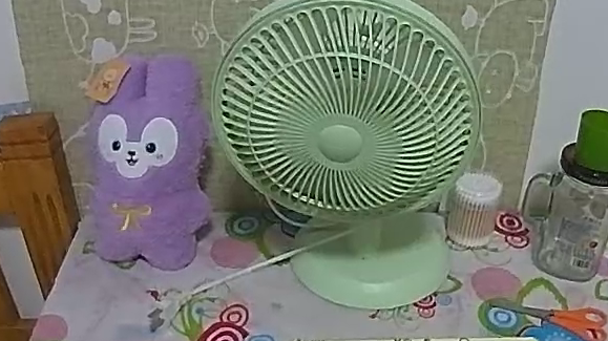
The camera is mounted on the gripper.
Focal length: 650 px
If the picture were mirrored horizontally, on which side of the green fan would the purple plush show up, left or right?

Right

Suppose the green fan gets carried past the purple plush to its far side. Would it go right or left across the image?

Left

